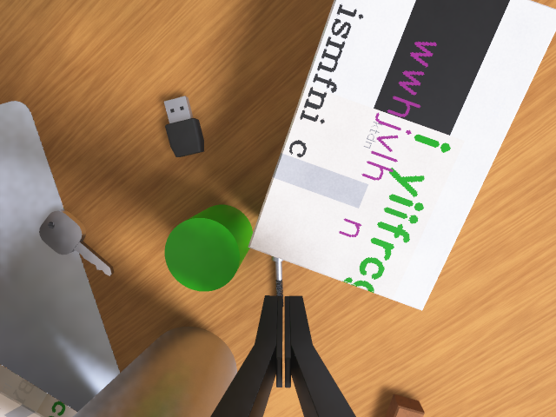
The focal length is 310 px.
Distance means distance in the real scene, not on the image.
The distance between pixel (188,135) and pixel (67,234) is 9 cm.
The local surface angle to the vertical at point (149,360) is 7°.
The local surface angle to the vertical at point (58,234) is 90°.
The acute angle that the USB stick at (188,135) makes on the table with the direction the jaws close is 78°.
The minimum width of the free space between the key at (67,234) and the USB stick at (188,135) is 7 cm.
